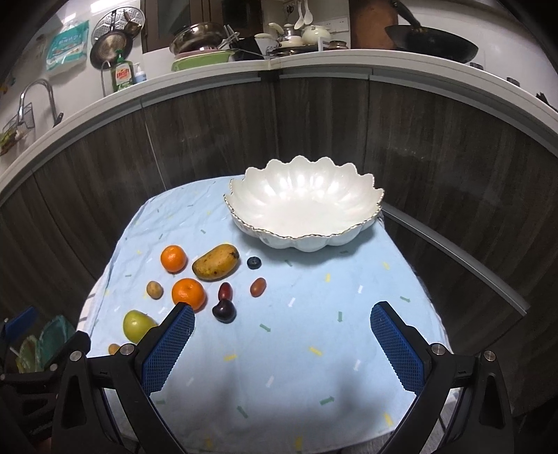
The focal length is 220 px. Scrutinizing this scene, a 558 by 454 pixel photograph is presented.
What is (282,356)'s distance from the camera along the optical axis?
0.218m

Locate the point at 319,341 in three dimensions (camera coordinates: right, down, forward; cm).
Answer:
(4.4, 11.8, 23.0)

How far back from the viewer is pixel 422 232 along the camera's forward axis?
45.3cm

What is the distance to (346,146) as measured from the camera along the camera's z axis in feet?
1.727

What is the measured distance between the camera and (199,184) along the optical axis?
553 millimetres

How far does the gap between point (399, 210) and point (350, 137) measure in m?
0.229

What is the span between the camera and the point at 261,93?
611mm

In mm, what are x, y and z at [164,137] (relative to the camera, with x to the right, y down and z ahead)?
(-344, -299, 506)

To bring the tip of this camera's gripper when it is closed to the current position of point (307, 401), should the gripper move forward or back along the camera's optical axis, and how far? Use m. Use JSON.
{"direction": "forward", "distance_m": 0.045}

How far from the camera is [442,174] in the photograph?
346 mm

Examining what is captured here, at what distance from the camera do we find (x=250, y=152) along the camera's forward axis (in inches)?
28.40

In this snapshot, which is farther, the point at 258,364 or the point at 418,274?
the point at 418,274

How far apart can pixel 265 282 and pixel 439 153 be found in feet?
1.381

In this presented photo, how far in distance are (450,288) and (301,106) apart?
0.682 meters

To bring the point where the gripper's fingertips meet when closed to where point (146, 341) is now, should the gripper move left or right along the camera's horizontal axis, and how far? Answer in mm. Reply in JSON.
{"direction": "left", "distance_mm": 57}

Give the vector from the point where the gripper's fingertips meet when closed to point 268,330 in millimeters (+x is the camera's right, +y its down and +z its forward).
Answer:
(-18, 74, 117)

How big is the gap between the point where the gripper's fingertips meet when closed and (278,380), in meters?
0.133

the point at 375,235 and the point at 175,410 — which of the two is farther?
the point at 375,235

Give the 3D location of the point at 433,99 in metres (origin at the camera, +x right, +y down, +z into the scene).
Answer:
(0.297, -0.276, 0.274)

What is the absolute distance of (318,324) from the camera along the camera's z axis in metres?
0.247

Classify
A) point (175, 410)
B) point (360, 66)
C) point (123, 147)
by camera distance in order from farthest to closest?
point (123, 147)
point (360, 66)
point (175, 410)

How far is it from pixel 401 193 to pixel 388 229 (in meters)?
0.119

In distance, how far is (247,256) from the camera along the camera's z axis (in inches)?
13.61

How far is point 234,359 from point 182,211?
0.363 meters

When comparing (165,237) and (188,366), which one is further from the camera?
(165,237)

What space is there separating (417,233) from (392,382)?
0.405m

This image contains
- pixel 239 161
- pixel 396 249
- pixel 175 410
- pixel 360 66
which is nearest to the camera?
pixel 175 410
